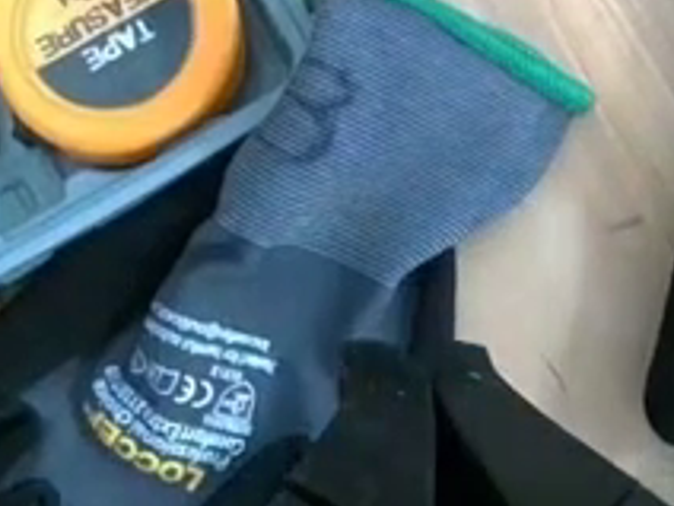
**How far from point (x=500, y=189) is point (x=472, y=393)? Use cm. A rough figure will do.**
15 centimetres

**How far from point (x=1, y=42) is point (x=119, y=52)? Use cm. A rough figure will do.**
3 centimetres

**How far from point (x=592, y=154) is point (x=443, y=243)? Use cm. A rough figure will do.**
5 centimetres

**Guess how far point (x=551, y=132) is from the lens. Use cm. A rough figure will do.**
24 centimetres

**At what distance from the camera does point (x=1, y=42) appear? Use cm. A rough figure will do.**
24 centimetres

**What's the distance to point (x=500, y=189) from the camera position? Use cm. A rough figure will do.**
24 centimetres

